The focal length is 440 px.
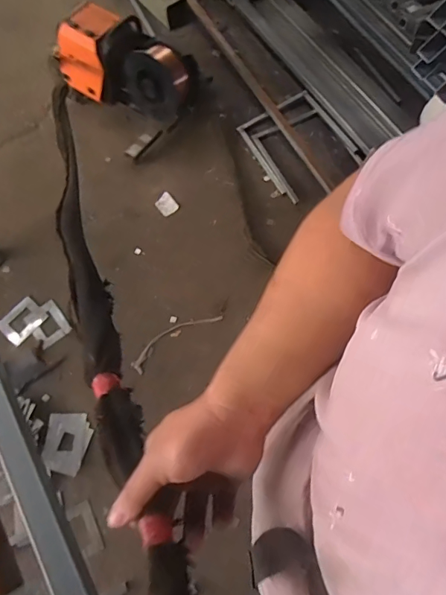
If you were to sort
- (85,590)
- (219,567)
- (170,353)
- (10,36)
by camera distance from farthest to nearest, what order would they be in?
(10,36)
(170,353)
(219,567)
(85,590)

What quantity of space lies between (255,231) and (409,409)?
4.721 ft

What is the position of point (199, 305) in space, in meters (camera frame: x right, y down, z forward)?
(-0.083, 0.028, 1.536)

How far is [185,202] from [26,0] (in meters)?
1.493

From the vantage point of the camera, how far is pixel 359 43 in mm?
1914

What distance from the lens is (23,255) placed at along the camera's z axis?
66.22 inches

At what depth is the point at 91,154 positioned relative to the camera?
1.707 m

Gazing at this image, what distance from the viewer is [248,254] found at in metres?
1.610

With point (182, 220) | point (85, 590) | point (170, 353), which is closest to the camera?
point (85, 590)

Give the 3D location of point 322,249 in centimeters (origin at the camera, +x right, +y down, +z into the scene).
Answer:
(8.6, -4.2, 38.3)

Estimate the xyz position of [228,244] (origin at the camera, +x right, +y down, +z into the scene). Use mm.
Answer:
(19, -197, 1638)

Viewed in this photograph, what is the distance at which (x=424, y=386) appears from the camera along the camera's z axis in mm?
229

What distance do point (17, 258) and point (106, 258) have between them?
0.354 metres

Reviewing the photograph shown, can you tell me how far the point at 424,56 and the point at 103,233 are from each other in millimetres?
1123

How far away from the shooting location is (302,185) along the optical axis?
1727 millimetres

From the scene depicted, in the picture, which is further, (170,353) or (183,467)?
(170,353)

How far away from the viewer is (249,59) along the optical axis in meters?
1.999

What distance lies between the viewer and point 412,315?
258mm

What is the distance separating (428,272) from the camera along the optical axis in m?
0.259

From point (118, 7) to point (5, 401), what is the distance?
7.249 ft

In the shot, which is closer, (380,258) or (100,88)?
(380,258)

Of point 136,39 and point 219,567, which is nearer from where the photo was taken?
point 219,567

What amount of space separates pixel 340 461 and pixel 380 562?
0.192 feet
